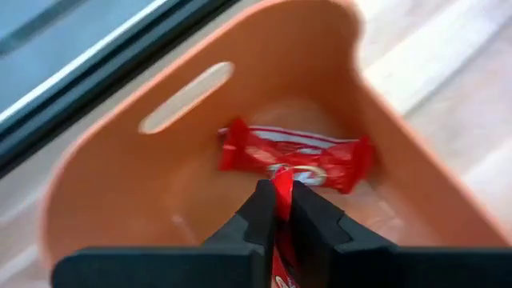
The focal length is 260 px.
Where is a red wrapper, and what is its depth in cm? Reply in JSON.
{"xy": [330, 161], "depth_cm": 14.2}
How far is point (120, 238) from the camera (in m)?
0.12
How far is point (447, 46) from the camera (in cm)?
17.0
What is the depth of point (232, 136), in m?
0.15
